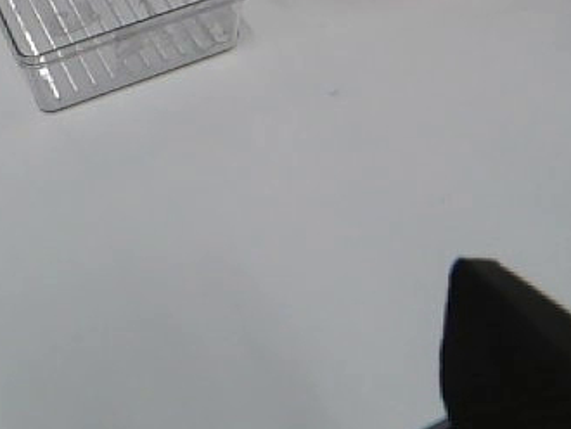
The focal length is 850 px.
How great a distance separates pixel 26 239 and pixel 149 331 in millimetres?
78

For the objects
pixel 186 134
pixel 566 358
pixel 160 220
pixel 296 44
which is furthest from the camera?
pixel 296 44

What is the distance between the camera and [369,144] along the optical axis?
18.08 inches

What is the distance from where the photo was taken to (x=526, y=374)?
102 millimetres

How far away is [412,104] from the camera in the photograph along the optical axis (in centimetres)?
47.8

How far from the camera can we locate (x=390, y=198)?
441 mm

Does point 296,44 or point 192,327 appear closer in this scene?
point 192,327

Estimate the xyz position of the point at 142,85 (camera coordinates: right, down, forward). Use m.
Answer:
(-0.080, -0.072, 0.472)

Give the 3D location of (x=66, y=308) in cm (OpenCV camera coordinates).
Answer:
(-10.0, 4.3, 39.3)

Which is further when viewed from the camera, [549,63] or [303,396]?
[549,63]

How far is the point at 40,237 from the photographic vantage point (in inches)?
16.23

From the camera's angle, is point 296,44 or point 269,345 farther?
point 296,44

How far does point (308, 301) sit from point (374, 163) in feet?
0.293

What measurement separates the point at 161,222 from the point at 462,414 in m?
0.314

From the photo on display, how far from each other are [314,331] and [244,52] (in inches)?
6.94

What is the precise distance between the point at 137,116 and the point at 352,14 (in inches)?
5.90

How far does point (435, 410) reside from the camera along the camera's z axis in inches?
15.08

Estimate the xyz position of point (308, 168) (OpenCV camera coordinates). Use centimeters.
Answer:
(1.2, -2.4, 44.8)

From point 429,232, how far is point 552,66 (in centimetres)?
14.2

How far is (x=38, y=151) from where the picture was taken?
44.1cm

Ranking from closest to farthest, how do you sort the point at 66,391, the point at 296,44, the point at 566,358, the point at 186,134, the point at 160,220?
the point at 566,358 → the point at 66,391 → the point at 160,220 → the point at 186,134 → the point at 296,44

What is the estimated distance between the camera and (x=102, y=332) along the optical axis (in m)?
0.388

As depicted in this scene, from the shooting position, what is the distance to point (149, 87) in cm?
47.1
